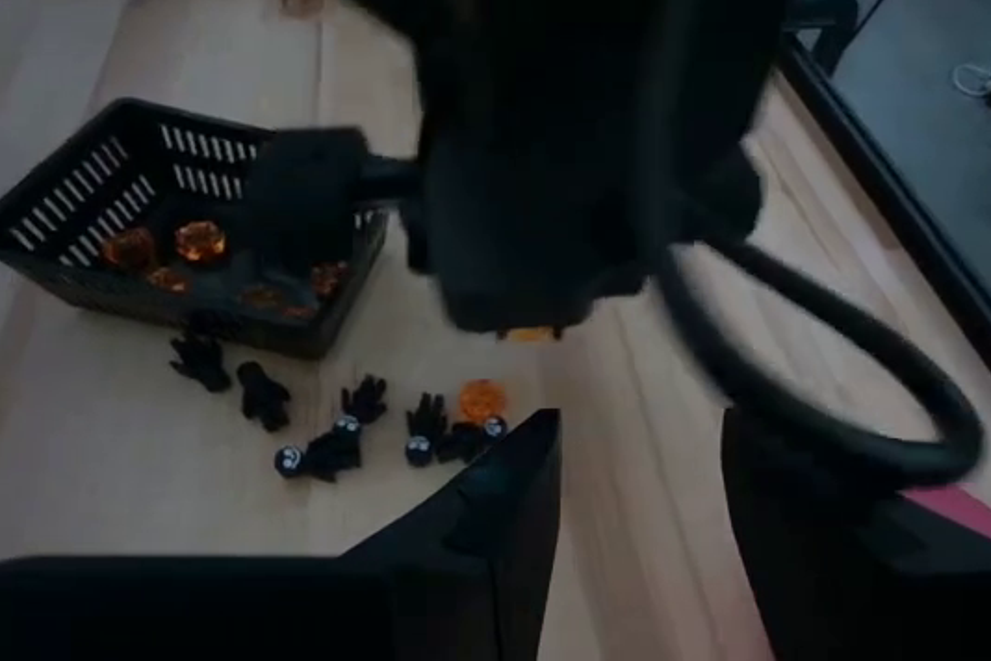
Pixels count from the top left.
Q1. How far laterally do the gripper fingers have to travel to be aligned with the basket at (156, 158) in inches? Answer in JSON. Count right as positive.
A1. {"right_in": -9.4}

Q2. Along the tool's pointing axis, how far past the tip is the basket in inches? Answer in JSON.
A2. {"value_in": 9.3}

Q3. To aim the TCP right at the basket, is that up or down in the image? Answer in JSON.
A3. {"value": "up"}

